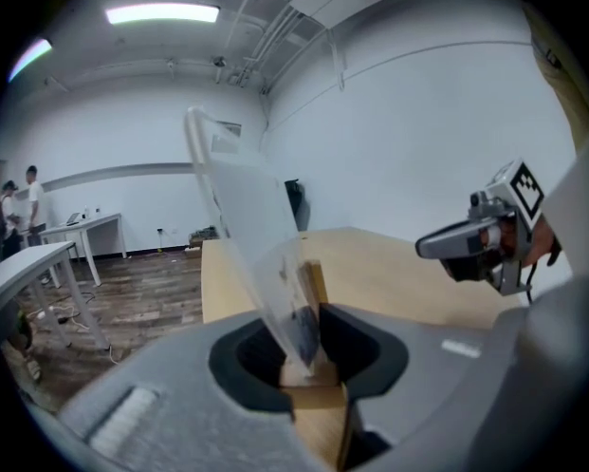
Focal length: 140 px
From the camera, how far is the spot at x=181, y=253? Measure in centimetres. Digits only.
203.0
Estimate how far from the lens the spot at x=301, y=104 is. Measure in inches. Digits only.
55.0
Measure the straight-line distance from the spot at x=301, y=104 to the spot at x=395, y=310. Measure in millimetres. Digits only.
2122
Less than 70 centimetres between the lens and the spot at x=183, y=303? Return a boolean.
false
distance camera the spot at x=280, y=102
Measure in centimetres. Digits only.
178.6
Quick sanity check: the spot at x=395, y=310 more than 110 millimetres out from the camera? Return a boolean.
true
